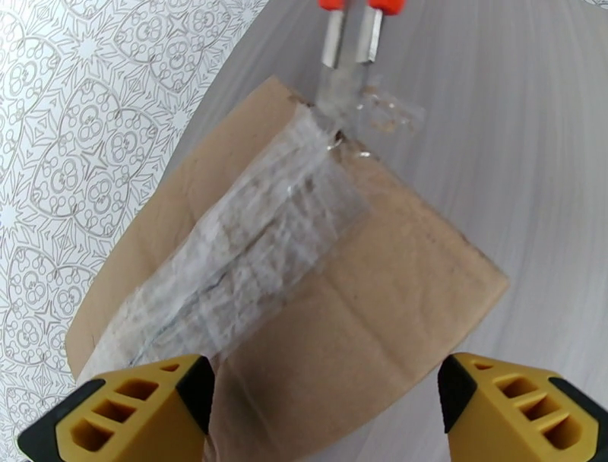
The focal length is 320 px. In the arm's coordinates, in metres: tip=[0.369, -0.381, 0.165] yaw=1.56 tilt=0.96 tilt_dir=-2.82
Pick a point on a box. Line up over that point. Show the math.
Box: pixel (365, 304)
Where the gripper would land: (326, 377)
Gap right in the image ≈ 0.014 m
Gap up in the image ≈ 0.022 m
Image right, in the arm's axes = (cos(yaw), sin(yaw)) = (cos(1.56), sin(1.56)) = (0.011, 1.000)
Image up, in the arm's axes = (-sin(yaw), cos(yaw)) = (-1.000, 0.011)
Move = gap right × image right + gap up × image up = 0.014 × (0.011, 1.000) + 0.022 × (-1.000, 0.011) = (-0.022, 0.014) m
Target = tip + move = (0.369, -0.381) + (-0.022, 0.014) = (0.347, -0.367) m
Distance to move = √((-0.022)² + 0.014²) = 0.026 m
Lined up to begin with (within 0.02 m)? 0.026 ≥ 0.02, so no
